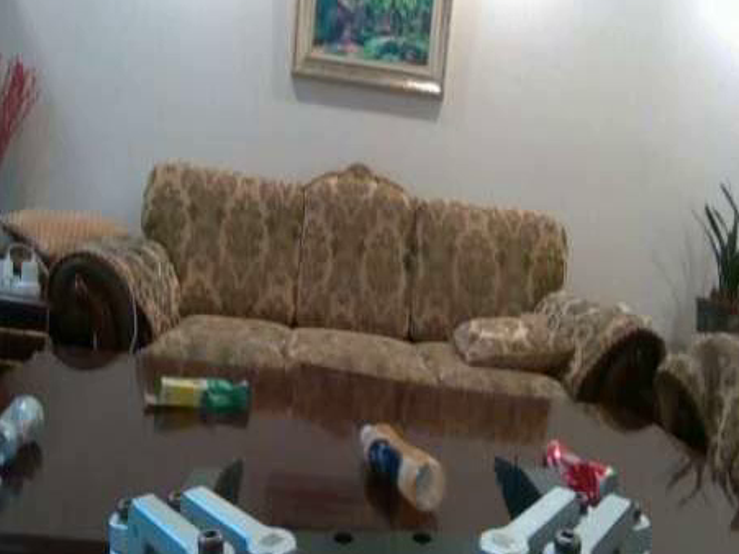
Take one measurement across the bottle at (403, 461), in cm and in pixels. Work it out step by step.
True size ≈ 7.3 cm
Endpoints: (388, 480), (416, 448)
Size in the image = √((416 - 388)² + (480 - 448)²) = 43 px
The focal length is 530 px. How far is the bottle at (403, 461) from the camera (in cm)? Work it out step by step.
Distance = focal length · true size / size in the image = 530 · 7.3 / 43 = 90.0 cm
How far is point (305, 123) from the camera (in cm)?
280.9
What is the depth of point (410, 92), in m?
2.817
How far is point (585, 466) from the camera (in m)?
0.987
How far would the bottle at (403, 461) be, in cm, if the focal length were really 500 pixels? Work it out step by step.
Distance = focal length · true size / size in the image = 500 · 7.3 / 43 = 84.9 cm
